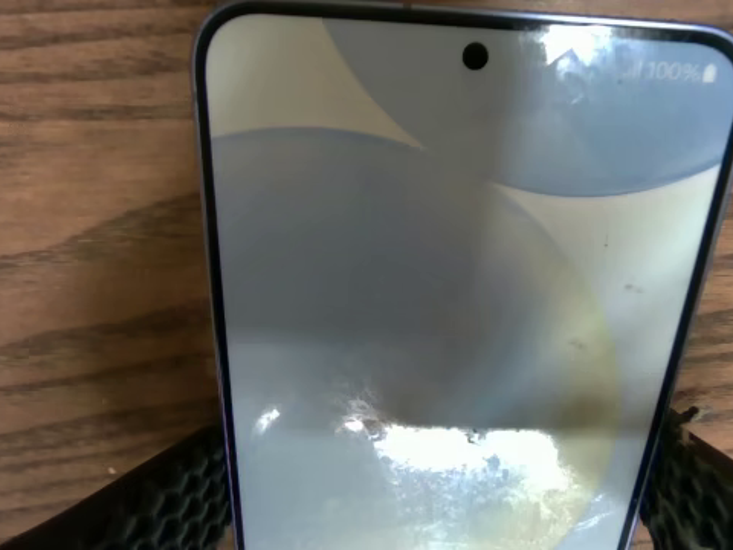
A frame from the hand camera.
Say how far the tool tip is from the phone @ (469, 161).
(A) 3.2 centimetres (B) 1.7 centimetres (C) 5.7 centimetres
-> C
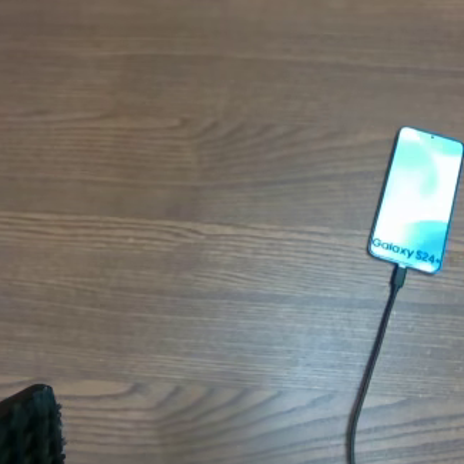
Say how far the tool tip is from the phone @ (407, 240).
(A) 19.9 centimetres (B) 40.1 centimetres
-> B
